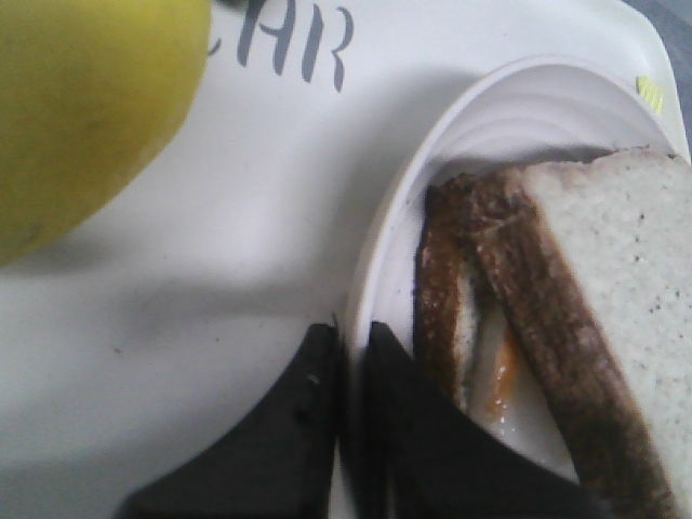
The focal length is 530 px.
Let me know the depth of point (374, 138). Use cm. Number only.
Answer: 18.1
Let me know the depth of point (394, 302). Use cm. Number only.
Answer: 14.8
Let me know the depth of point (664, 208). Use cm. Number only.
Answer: 18.1
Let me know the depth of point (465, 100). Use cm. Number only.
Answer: 14.8
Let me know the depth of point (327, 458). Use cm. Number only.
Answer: 9.0
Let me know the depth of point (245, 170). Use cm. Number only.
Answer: 14.8
